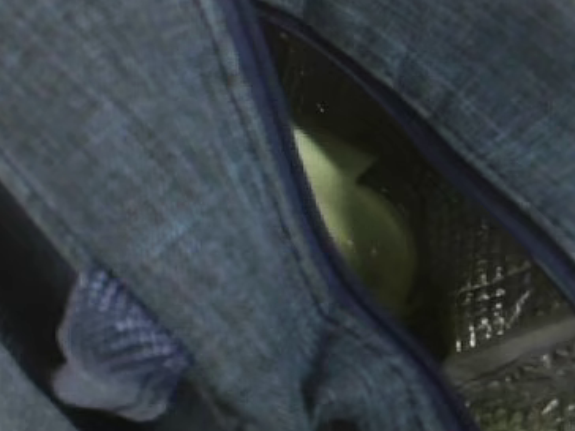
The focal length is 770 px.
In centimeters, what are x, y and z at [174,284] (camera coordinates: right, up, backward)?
(-1.4, -0.9, -9.5)

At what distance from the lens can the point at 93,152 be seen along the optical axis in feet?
0.315

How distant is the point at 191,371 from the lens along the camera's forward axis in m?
0.096

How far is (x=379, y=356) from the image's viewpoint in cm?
10.6

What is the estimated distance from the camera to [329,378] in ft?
0.340

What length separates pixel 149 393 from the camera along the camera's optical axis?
0.324 ft

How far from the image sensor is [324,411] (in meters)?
0.103

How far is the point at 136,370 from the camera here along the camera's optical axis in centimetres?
9.7

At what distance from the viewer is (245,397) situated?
95mm

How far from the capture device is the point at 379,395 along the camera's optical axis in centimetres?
10.5

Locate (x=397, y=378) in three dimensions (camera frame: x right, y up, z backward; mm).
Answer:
(15, -22, -106)

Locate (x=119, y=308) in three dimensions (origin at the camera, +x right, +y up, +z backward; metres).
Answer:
(-0.021, -0.012, -0.096)
